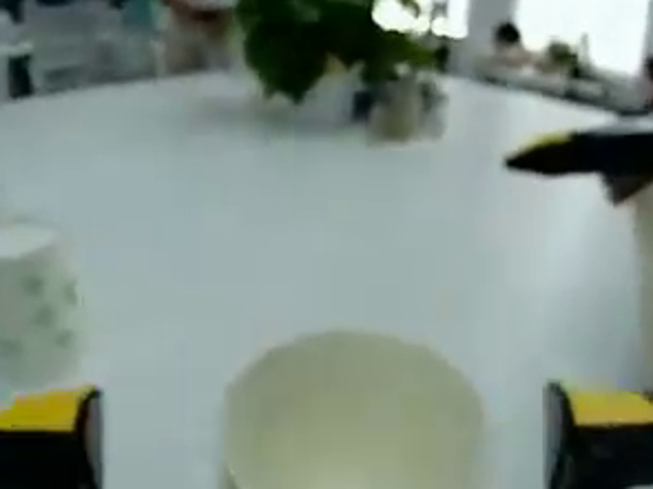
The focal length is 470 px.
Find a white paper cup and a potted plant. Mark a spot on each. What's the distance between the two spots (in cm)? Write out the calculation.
White paper cup: at (29, 317), depth ~ 21.6 cm
Potted plant: at (311, 29), depth ~ 72.4 cm
Difference across the image ~ 36.2 cm
Depth difference = 72.4 - 21.6 = 50.8 cm
Total distance = sqrt(difference across the image**2 + depth difference**2) = sqrt(36.2**2 + 50.8**2) = 62.4 cm
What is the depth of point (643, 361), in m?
0.28
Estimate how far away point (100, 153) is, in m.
0.63
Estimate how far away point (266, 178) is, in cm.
58.6
